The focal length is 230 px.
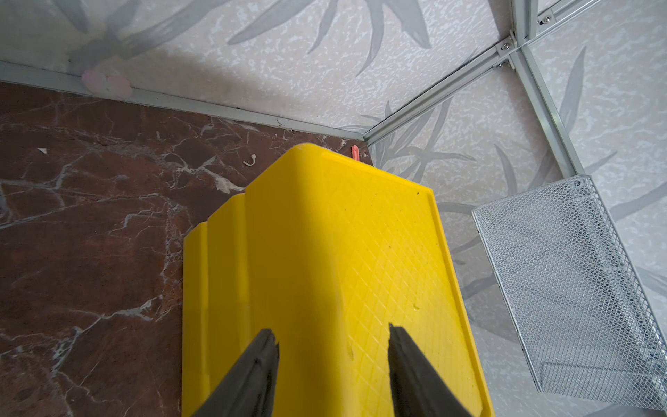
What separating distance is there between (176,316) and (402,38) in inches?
19.62

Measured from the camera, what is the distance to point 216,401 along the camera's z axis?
0.061m

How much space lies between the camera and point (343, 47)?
1.223 feet

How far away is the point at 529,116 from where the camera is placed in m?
0.496

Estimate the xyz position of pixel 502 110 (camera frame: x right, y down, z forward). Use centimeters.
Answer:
(38.2, -20.4, 52.4)

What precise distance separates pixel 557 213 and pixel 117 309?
2.316ft

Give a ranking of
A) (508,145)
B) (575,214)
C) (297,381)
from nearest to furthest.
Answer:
(297,381) < (575,214) < (508,145)

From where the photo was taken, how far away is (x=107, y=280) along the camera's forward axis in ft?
0.718

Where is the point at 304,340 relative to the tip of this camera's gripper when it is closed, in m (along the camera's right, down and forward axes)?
(-0.013, 0.008, 0.014)

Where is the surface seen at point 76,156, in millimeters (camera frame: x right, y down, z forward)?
(-251, -47, 229)

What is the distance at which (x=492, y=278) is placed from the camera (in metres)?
0.570

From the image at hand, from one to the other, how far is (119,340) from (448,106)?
28.04 inches

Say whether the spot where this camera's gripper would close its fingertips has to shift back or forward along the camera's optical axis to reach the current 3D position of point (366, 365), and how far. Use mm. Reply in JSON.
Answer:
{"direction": "forward", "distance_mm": 20}

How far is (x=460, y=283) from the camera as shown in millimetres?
621

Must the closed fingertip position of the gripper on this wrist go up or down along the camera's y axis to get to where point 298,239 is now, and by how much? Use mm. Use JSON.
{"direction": "up", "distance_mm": 35}

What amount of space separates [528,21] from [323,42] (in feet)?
1.185

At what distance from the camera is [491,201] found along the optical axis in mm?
559

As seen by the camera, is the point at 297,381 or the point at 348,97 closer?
the point at 297,381

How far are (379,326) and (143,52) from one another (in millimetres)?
363

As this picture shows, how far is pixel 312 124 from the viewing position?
0.537m

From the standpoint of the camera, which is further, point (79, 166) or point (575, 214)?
point (575, 214)

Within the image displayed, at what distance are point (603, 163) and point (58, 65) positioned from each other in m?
0.826

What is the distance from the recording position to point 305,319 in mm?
110

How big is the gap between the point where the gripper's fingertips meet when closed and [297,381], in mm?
34

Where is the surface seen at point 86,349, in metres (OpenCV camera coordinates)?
(-0.209, 0.113, 0.198)

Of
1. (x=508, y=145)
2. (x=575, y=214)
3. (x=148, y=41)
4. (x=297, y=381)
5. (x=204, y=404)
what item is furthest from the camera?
(x=508, y=145)

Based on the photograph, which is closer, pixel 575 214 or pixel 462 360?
pixel 462 360
